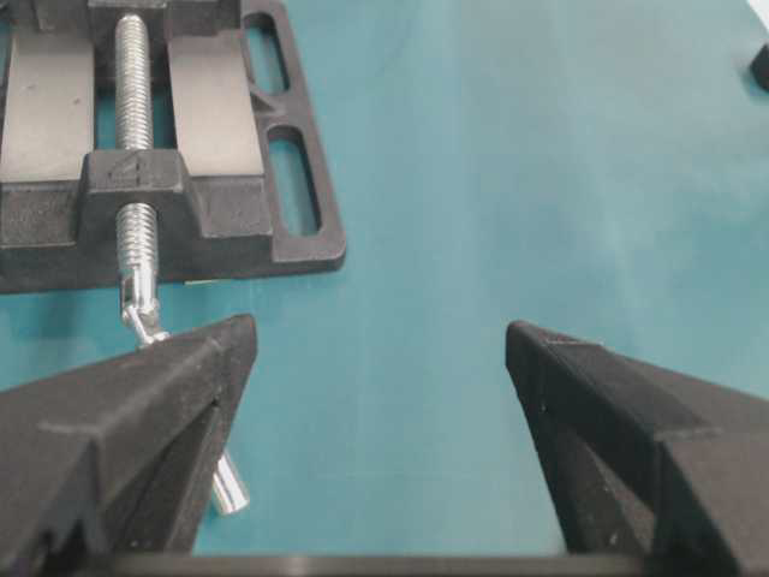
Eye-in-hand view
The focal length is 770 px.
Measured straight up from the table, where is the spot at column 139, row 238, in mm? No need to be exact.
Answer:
46 millimeters
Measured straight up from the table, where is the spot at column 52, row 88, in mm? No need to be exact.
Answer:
30 millimeters
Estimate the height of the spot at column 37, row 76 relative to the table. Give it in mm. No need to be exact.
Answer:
30 millimeters
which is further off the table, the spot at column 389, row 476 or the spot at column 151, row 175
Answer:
the spot at column 151, row 175
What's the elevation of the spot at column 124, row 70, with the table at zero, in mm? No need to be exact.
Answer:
45 millimeters
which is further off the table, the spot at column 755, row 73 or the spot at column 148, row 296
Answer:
the spot at column 148, row 296
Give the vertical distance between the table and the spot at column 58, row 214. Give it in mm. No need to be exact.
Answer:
28 millimeters
